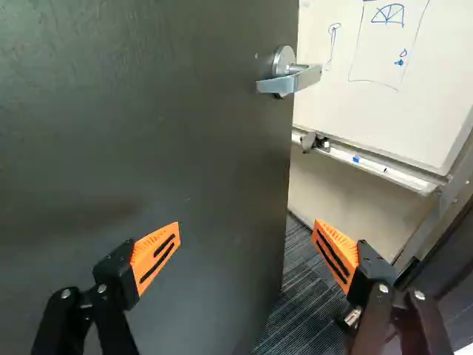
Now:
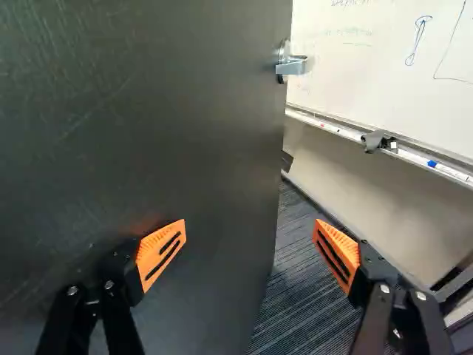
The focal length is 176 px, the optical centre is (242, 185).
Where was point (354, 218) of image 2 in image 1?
[313, 214]
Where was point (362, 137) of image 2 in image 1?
[300, 139]
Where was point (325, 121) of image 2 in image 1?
hidden
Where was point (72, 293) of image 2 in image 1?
on the gripper
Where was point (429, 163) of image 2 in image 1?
[354, 159]
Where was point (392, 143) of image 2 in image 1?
[326, 143]
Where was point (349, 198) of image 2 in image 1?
[307, 195]
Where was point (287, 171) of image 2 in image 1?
hidden
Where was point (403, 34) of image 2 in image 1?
[320, 42]
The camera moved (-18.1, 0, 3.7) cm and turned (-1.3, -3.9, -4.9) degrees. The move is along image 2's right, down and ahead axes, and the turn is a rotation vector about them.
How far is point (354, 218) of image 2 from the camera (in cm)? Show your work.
In image 1: (313, 214)
Lens distortion: small
Without the rotation = (313, 214) rotated by (1.3, 3.9, 4.9) degrees = (324, 217)
Parallax in x = 324 - 354 = -30 px
Pixels from centre = 324 - 242 = 82 px
Depth = (focal length * move right - pixels from centre * move ahead) / parallax = (176 * (-18.1) - 82 * 3.7) / (-30) = (-3185.6 - 303.4) / (-30) = -3489 / (-30) = 116.3 cm
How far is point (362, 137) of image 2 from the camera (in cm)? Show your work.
In image 1: (300, 139)
Lens distortion: small
Without the rotation = (300, 139) rotated by (1.3, 3.9, 4.9) degrees = (318, 139)
Parallax in x = 318 - 362 = -44 px
Pixels from centre = 318 - 242 = 76 px
Depth = (focal length * move right - pixels from centre * move ahead) / parallax = (176 * (-18.1) - 76 * 3.7) / (-44) = (-3185.6 - 281.2) / (-44) = -3466.8 / (-44) = 78.8 cm
